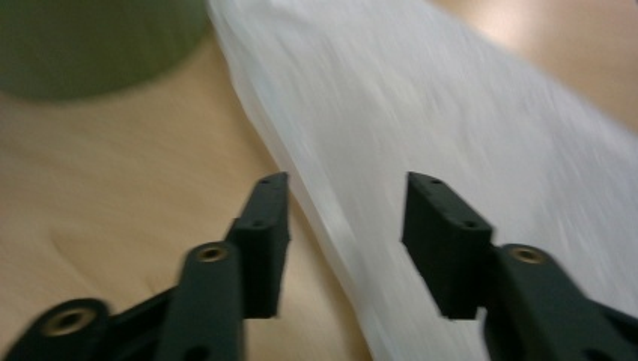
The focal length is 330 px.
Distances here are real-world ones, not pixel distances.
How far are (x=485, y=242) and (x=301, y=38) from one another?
0.21 meters

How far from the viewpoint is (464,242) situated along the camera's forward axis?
0.07 m

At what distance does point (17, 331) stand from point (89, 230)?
46mm

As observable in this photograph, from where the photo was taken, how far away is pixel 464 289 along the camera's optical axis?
0.251 ft

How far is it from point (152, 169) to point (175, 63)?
0.09 metres

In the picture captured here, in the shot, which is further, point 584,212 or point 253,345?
point 584,212

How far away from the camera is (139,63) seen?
0.21 meters

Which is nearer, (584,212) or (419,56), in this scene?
(584,212)

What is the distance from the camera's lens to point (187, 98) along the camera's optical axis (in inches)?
8.54

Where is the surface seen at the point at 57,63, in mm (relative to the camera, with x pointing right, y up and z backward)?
(-149, 67, -186)

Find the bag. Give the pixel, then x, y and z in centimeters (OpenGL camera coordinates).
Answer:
[452,113], at (8.6, 4.3, -20.9)

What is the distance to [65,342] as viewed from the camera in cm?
5.2

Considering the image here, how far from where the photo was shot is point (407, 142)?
0.19 meters

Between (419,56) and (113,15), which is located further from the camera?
(419,56)

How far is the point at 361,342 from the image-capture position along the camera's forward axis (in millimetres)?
131

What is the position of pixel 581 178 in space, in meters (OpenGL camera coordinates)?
(0.144, 0.001, -0.178)

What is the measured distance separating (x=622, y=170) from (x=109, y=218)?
275 mm

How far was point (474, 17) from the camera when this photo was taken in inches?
11.25
